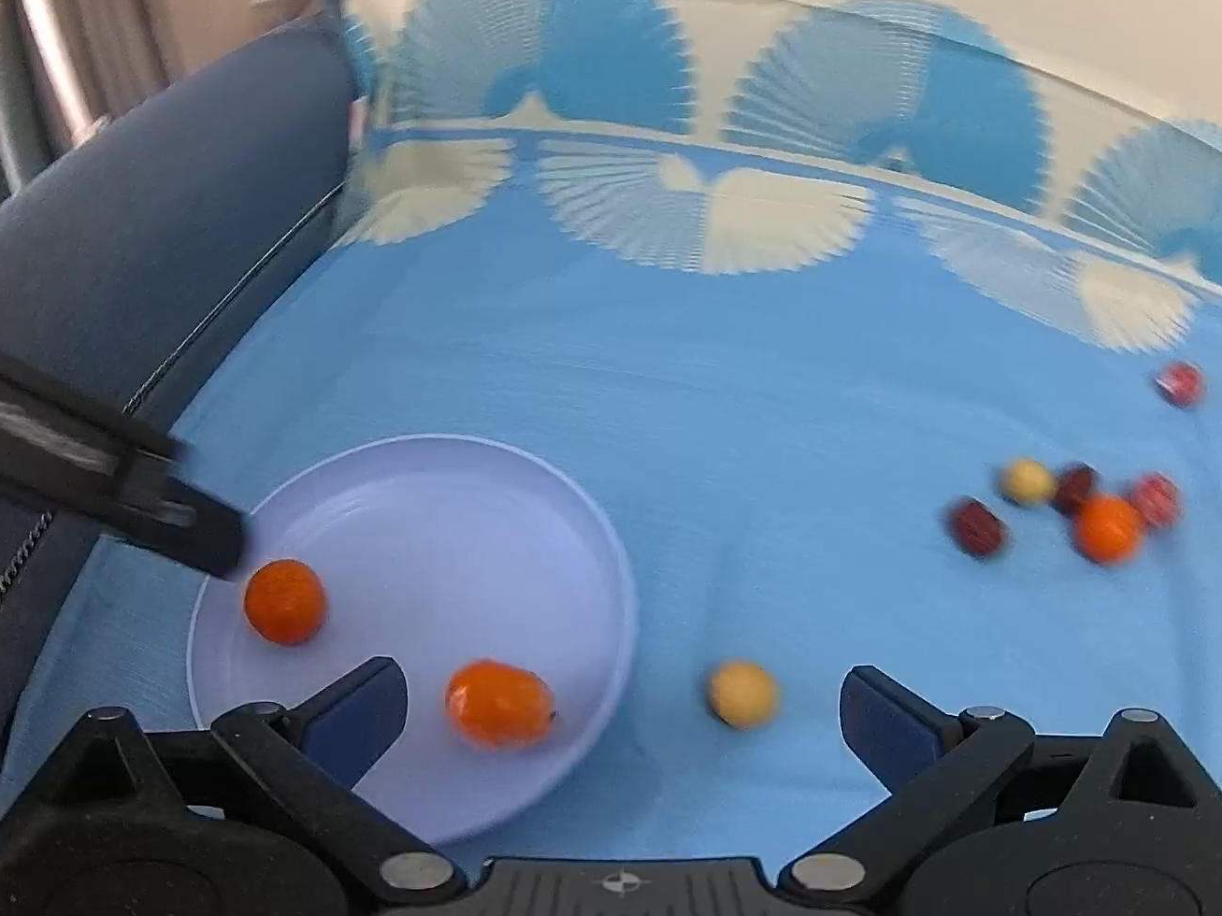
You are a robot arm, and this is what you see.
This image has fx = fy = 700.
A vertical line sweeps across the photo from right to left. Which does it reach last, the dark red fruit at x=1180, y=383 or the beige fruit at x=743, y=694? The beige fruit.
Moving the dark red fruit at x=1180, y=383 only sideways to close the gap with the beige fruit at x=743, y=694, does it go left or right? Left.
Measuring x from the photo's centre, increasing to the right, is the dark grey cushion at x=115, y=252's horizontal error positive or negative? Negative.
